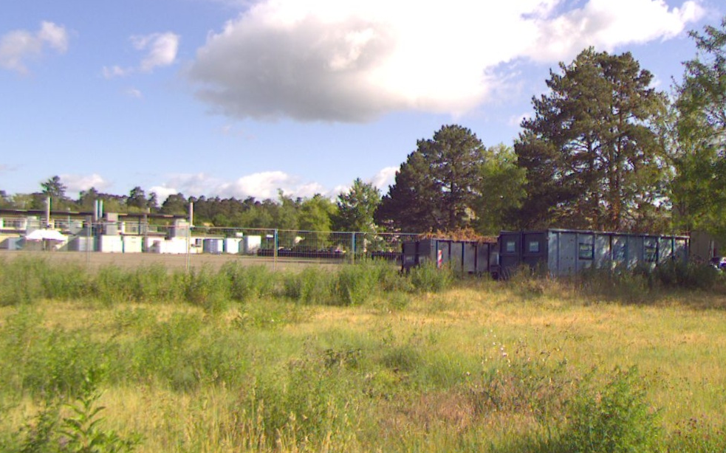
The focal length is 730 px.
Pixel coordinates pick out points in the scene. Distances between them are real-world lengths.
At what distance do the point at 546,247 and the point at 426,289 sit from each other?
19.3 feet

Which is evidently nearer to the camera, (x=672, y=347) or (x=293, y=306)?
(x=672, y=347)

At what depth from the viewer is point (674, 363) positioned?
28.8 feet

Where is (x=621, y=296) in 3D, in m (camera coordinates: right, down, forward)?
(6.33, 1.64, 17.19)

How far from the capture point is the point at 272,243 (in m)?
30.9

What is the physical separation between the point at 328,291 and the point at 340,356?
756 centimetres

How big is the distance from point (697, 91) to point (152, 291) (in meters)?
17.2

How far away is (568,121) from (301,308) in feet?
162

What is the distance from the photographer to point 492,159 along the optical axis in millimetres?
78443

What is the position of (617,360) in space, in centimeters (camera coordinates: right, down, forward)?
(323, 164, 892)

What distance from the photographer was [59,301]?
14.4 m

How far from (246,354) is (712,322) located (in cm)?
885

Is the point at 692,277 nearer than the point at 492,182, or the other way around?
the point at 692,277

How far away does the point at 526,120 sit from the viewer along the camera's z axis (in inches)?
2433

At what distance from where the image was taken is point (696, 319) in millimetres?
13322

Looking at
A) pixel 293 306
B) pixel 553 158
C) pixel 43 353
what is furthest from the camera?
pixel 553 158

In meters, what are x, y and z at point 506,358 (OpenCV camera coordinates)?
(1.61, 1.42, 8.02)

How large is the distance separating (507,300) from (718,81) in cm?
1125

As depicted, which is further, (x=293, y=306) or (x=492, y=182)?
(x=492, y=182)

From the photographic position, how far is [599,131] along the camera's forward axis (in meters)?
71.9

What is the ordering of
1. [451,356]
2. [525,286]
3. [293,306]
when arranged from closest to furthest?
[451,356], [293,306], [525,286]

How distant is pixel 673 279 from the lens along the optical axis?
20.9 metres

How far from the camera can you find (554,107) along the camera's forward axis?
62.1 metres
